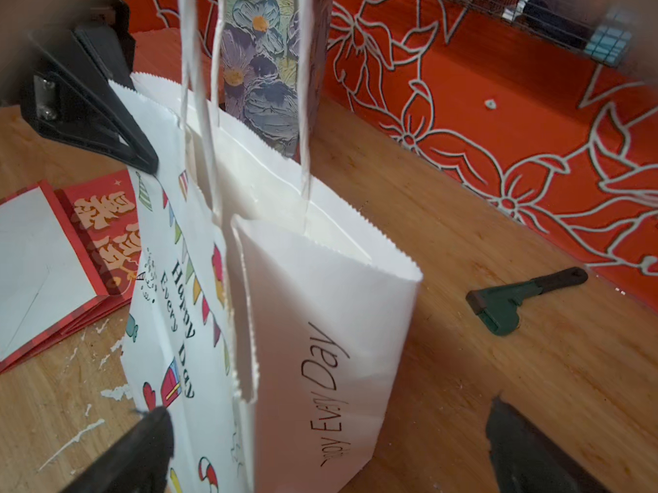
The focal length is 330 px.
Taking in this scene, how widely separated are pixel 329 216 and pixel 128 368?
0.28m

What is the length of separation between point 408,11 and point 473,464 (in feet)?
2.21

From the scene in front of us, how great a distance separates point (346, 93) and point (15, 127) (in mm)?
617

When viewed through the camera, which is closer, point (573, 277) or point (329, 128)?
point (573, 277)

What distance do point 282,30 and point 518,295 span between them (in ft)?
1.47

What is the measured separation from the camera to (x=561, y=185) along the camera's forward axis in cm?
56.3

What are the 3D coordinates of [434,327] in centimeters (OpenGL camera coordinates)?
(13.4, -9.5, -41.8)

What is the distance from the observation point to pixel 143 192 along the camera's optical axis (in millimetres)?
226

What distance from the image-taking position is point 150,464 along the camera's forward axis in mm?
86

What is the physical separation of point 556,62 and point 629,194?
8.85 inches

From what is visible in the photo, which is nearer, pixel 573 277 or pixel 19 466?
pixel 19 466

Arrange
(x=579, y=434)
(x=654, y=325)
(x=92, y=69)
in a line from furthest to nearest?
(x=654, y=325)
(x=579, y=434)
(x=92, y=69)

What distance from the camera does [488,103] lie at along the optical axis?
586 mm

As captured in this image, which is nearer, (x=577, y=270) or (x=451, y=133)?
(x=577, y=270)

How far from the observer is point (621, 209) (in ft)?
1.72

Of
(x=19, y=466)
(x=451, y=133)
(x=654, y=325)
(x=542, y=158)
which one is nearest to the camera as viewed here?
(x=19, y=466)

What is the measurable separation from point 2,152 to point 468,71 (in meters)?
0.76

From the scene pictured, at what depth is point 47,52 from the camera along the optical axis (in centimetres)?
17.1

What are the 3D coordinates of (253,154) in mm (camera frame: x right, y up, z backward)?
(-37, 42, -162)

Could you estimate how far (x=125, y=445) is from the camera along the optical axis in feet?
0.26

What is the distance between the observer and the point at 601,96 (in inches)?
19.07

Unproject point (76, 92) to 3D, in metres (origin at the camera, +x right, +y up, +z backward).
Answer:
(-0.141, 0.080, -0.181)

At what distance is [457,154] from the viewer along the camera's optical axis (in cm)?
65.6
